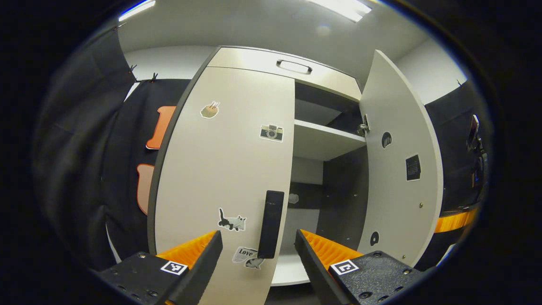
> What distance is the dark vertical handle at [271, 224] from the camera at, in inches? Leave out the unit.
8.7
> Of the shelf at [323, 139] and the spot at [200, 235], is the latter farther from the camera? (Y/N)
N
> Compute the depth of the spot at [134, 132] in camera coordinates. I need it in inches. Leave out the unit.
22.3
